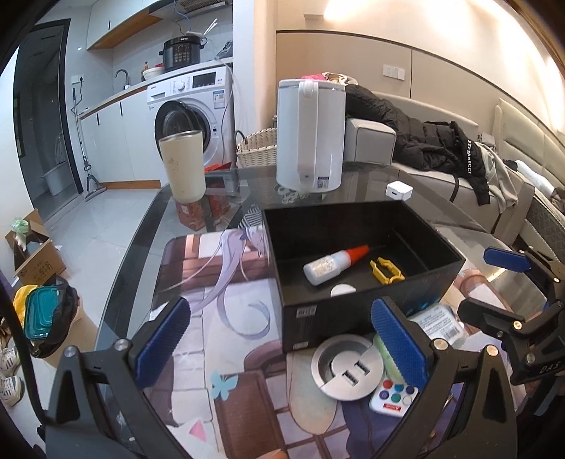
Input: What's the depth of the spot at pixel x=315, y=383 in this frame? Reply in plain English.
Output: I'd estimate 14.1 cm.
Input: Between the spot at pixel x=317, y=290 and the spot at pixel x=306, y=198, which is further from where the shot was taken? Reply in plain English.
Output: That's the spot at pixel x=306, y=198.
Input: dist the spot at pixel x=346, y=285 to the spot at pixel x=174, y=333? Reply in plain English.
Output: Looks like 18.2 cm.
